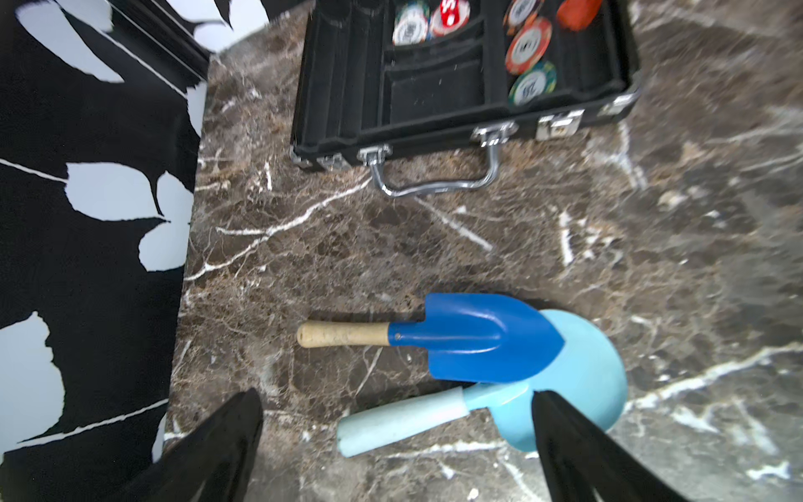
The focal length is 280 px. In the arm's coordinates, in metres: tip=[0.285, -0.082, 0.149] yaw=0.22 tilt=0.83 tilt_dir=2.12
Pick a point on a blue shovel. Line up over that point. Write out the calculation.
Blue shovel: at (489, 340)
Spot straight below the gripper: (452, 367)
Offset right in the image ≈ 0.029 m
Offset up in the image ≈ 0.018 m
Image right, in the arm's axes = (cos(yaw), sin(yaw)) = (cos(0.22), sin(0.22)) = (0.976, 0.218)
Image up, in the arm's axes = (-sin(yaw), cos(yaw)) = (-0.218, 0.976)
Move = offset right · image right + offset up · image up = 0.029 · (0.976, 0.218) + 0.018 · (-0.218, 0.976) = (0.024, 0.024) m
Goal = tip + move = (0.285, -0.082) + (0.024, 0.024) = (0.309, -0.058) m
Length of the move = √(0.024² + 0.024²) = 0.034 m
Already lined up (within 0.02 m)? 0.034 ≥ 0.02, so no
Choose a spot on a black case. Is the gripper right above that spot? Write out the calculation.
Black case: at (411, 98)
Spot straight below the gripper: (452, 367)
Offset right in the image ≈ -0.026 m
Offset up in the image ≈ 0.236 m
Image right, in the arm's axes = (cos(yaw), sin(yaw)) = (cos(0.22), sin(0.22)) = (0.976, 0.218)
Image up, in the arm's axes = (-sin(yaw), cos(yaw)) = (-0.218, 0.976)
Move = offset right · image right + offset up · image up = -0.026 · (0.976, 0.218) + 0.236 · (-0.218, 0.976) = (-0.077, 0.225) m
Goal = tip + move = (0.285, -0.082) + (-0.077, 0.225) = (0.208, 0.143) m
Length of the move = √((-0.077)² + 0.225²) = 0.238 m
Lined up (within 0.02 m)? 0.238 ≥ 0.02, so no
